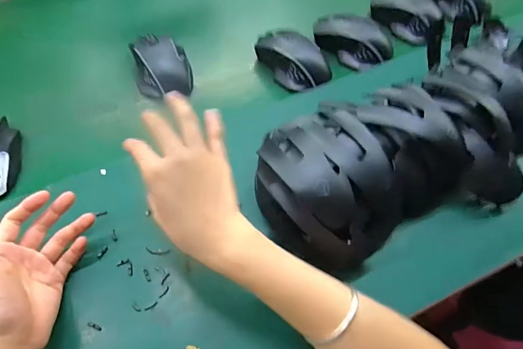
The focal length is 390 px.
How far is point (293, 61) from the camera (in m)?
0.510
